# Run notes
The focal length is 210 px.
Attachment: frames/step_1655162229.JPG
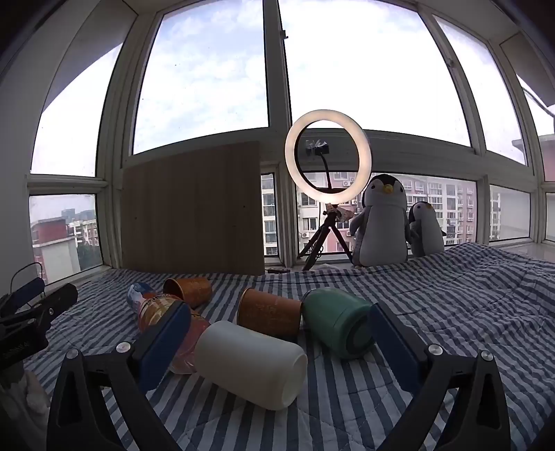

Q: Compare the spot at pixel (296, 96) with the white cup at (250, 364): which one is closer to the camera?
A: The white cup at (250, 364).
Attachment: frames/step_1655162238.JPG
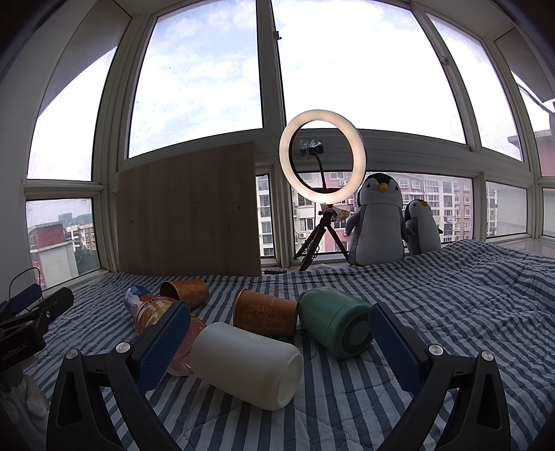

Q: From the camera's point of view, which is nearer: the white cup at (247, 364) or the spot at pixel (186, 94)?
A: The white cup at (247, 364).
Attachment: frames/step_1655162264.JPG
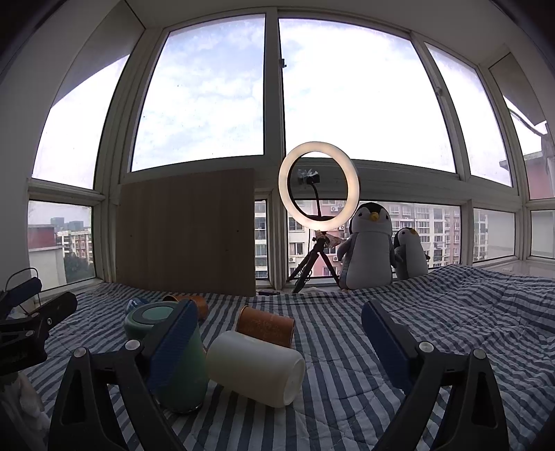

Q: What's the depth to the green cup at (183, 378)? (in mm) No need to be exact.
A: 145 mm.
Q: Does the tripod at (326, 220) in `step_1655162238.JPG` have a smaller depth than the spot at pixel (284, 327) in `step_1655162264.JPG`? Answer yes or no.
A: No.
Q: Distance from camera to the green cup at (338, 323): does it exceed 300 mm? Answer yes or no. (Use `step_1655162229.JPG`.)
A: No.
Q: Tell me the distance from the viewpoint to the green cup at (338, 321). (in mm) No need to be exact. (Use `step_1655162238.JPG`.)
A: 218 mm.
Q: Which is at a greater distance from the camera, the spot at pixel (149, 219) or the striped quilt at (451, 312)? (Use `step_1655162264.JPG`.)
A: The spot at pixel (149, 219).
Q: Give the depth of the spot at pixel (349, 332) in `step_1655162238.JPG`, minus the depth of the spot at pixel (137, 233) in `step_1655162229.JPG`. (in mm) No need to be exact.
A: -419 mm.
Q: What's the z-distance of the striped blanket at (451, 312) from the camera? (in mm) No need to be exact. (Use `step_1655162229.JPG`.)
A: 262 mm.
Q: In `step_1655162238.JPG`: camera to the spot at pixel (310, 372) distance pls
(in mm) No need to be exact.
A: 212 mm.
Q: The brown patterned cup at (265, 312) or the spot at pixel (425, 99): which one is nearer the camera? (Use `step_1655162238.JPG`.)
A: The brown patterned cup at (265, 312).
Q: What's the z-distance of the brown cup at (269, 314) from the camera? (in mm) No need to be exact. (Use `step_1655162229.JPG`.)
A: 278 mm.
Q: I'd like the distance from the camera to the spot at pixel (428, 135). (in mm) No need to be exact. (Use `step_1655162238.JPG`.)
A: 634 mm.
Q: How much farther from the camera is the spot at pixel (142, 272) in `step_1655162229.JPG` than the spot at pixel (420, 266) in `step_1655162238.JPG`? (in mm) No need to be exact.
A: 158 mm.
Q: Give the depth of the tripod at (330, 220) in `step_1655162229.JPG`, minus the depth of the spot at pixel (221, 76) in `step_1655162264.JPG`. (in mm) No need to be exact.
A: -102 mm.
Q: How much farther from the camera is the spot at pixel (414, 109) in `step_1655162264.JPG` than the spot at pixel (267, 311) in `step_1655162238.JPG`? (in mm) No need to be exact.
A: 437 mm.
